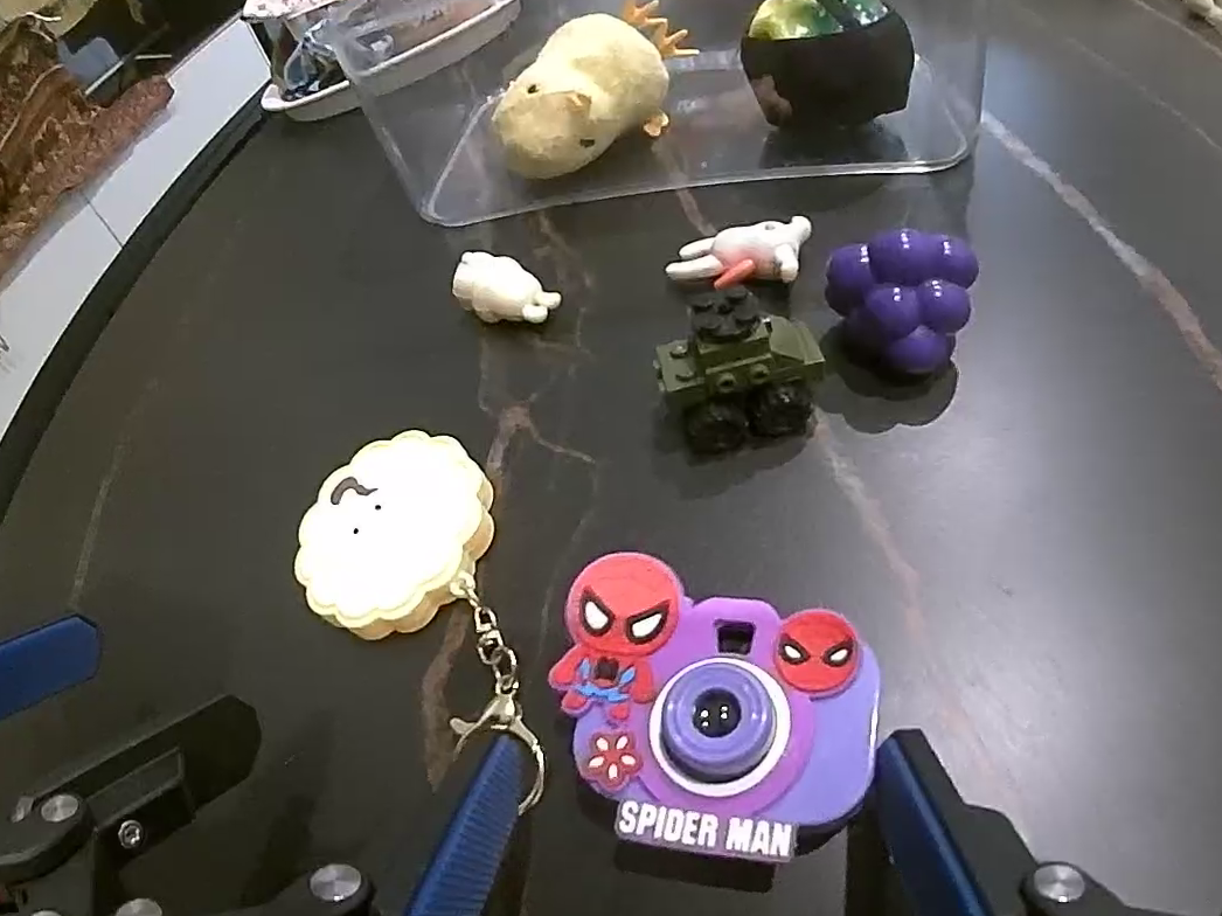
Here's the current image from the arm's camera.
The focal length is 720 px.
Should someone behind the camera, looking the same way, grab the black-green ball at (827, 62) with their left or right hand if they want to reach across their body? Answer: left
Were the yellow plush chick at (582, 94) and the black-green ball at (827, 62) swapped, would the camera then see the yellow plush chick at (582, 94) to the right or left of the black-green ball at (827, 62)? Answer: right
